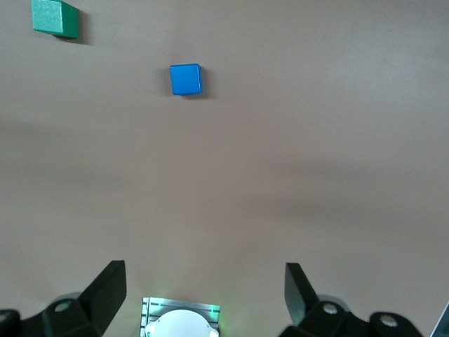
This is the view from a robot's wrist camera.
Question: If the photo is cropped starting at the upper edge, would the blue block near column 186, row 78 be removed before the green block near column 54, row 17?
Answer: no

Question: To tow the green block near column 54, row 17 farther from the blue block near column 186, row 78, which way should the robot drag it, right or left?
Answer: left

Question: Which direction, left or right, must x grow across the image so that the blue block near column 186, row 78 gets a smaller x than the green block near column 54, row 17?
Answer: left

